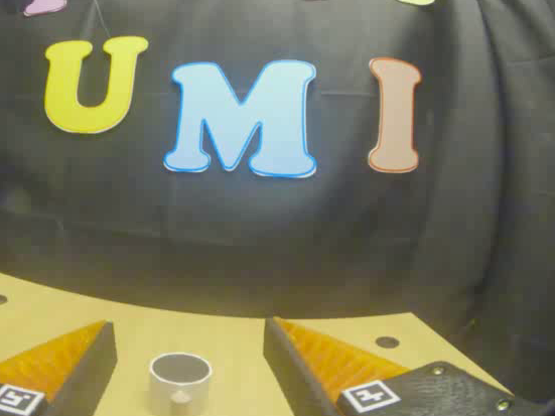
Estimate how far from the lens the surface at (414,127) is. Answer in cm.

74.1

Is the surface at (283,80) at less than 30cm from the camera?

No.

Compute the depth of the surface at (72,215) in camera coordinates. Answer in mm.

686

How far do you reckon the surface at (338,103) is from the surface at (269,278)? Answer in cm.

49.0

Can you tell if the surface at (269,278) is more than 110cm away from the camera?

No.

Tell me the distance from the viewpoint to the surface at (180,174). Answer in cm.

70.7

